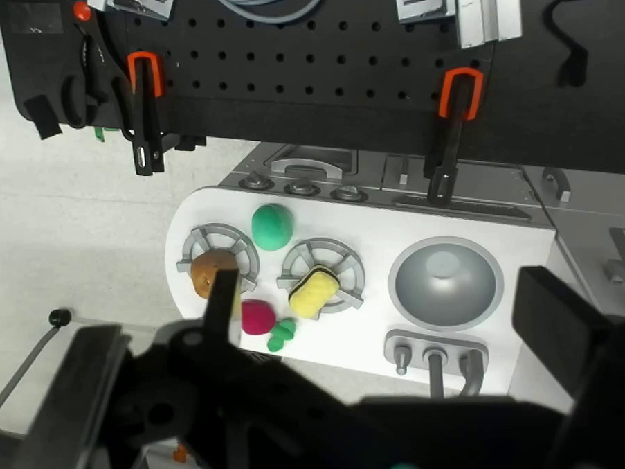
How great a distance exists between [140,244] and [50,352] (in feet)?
2.014

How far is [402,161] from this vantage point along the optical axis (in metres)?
0.910

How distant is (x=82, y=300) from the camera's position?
1.637 meters

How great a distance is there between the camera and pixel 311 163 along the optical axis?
0.866 metres

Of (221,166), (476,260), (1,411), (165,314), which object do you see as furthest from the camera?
(1,411)

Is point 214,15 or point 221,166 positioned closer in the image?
point 214,15

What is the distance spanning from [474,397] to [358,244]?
67.9 centimetres

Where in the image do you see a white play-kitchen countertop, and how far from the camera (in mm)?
(376, 234), 766 mm

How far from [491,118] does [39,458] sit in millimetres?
427

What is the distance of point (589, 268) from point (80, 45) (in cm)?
61.7

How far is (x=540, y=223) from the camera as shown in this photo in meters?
0.721

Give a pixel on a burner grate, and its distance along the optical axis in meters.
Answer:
(345,262), 0.786 meters

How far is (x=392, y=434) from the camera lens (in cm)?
7.9

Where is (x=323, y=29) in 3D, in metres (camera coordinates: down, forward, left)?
(-0.171, 0.425, -0.009)

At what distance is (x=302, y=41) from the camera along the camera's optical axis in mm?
433

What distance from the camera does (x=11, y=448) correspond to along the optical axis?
1285mm

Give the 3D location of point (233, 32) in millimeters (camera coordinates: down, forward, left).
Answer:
(-177, 441, 69)

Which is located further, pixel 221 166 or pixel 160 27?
pixel 221 166

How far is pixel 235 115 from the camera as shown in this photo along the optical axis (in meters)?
0.484
